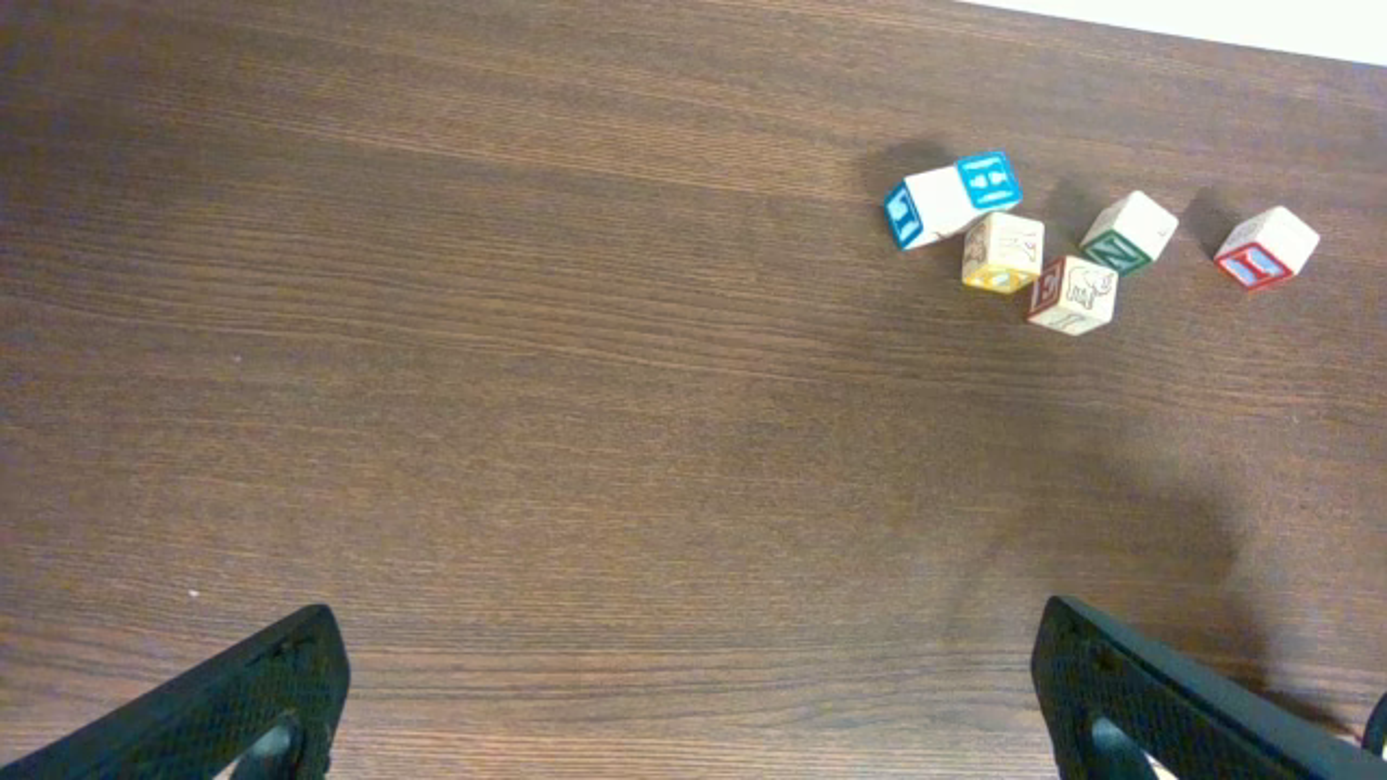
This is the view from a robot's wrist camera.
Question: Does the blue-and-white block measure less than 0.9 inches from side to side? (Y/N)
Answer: N

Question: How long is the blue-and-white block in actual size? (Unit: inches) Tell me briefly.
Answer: It comes to about 2.7 inches.

